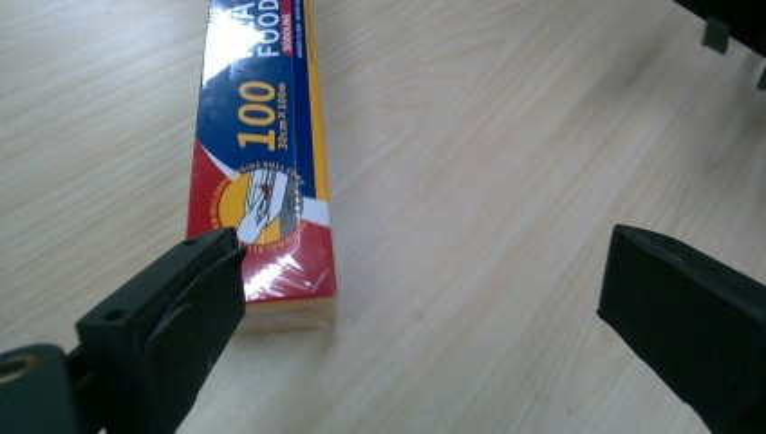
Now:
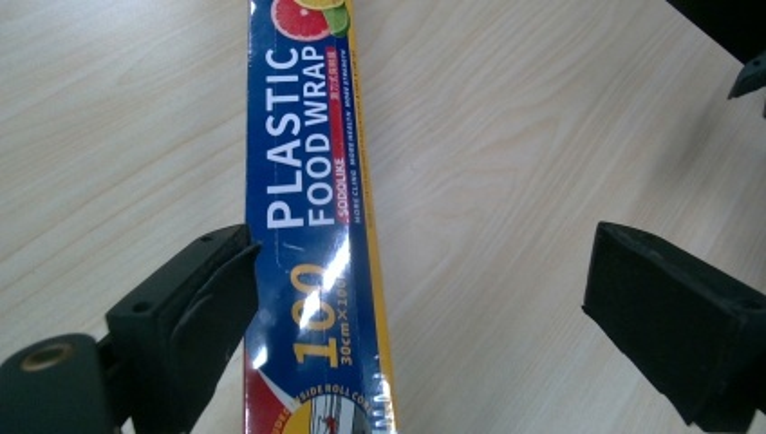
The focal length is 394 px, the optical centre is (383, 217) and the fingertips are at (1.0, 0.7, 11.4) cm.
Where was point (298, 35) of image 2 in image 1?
out of view
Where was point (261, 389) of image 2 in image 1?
[204, 164]
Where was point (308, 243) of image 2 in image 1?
[255, 67]
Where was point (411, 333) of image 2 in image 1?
[361, 194]
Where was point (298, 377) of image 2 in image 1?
[240, 155]
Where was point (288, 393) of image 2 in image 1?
[229, 166]
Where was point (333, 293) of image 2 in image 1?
[274, 99]
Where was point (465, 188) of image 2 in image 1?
[416, 87]
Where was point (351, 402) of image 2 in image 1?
[285, 175]
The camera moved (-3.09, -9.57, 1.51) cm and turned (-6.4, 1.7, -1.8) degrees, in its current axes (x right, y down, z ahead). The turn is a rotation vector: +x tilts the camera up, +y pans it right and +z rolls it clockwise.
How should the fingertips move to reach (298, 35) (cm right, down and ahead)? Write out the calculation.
Same point in image 1: out of view, so can't triangulate
Estimated depth ~ 17.8 cm
Right of the camera = (x - centre x) * depth / focal length = (298 - 383) * 17.8 / 394 = -3.8 cm
Down from the camera = (y - centre y) * depth / focal length = (35 - 217) * 17.8 / 394 = -8.2 cm
From the fingertips = (right, down, depth) - fingertips = (-3.8, -8.2, 17.8) - (1.0, 0.7, 11.4) = (-4.8, -8.9, 6.4) cm
Would the fingertips close on that exact spot? no
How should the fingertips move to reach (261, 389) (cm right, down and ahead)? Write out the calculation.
Same point in image 1: (204, 164)
Lens distortion: small
Corrected for the turn = (204, 164) rotated by (6.4, -1.7, 1.8) degrees = (188, 111)
Parallax in y = 111 - 389 = -278 px
Pixels from centre = 111 - 217 = -106 px
Depth = (focal length * move down - pixels from centre * move ahead) / parallax = (394 * (-9.57) - (-106) * 1.51) / (-278) = (-3770.58 - (-160.06)) / (-278) = -3610.52 / (-278) = 13.0 cm
Right of the camera = (x - centre x) * depth / focal length = (261 - 383) * 13.0 / 394 = -4.0 cm
Down from the camera = (y - centre y) * depth / focal length = (389 - 217) * 13.0 / 394 = 5.7 cm
From the fingertips = (right, down, depth) - fingertips = (-4.0, 5.7, 13.0) - (1.0, 0.7, 11.4) = (-5.0, 5.0, 1.6) cm
Would the fingertips close on that exact spot? no
